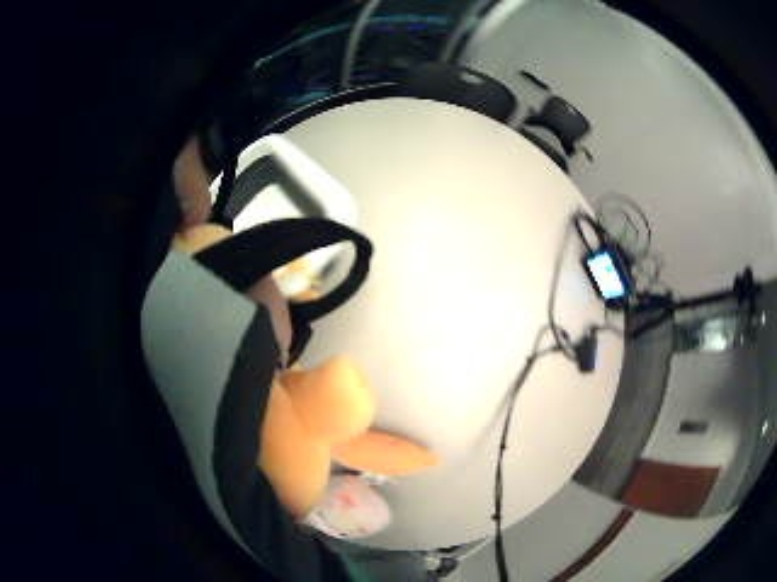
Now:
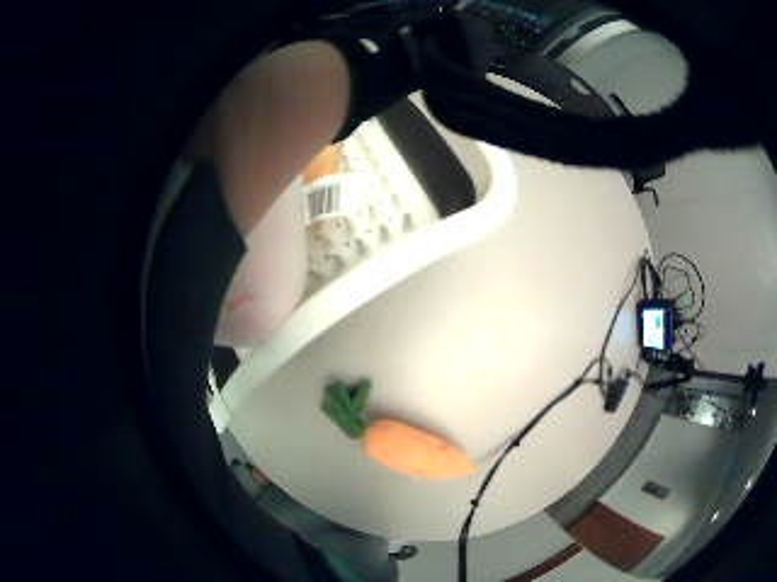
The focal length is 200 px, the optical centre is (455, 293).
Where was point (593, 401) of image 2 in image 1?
[563, 369]
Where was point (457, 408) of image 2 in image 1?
[402, 407]
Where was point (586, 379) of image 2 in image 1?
[541, 351]
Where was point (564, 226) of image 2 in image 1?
[464, 215]
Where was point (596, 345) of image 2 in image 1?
[540, 314]
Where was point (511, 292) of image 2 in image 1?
[418, 292]
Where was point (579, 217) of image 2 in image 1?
[481, 201]
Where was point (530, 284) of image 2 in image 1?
[437, 280]
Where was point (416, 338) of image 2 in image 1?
[347, 352]
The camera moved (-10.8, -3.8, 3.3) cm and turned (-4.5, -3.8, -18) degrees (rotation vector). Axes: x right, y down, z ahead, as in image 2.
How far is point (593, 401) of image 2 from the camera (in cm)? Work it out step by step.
Same point in image 1: (563, 369)
Lens distortion: too large to triangulate
Depth: about 32.1 cm
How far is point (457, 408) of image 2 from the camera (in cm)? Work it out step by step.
Same point in image 1: (402, 407)
Lens distortion: too large to triangulate
Depth: about 23.9 cm
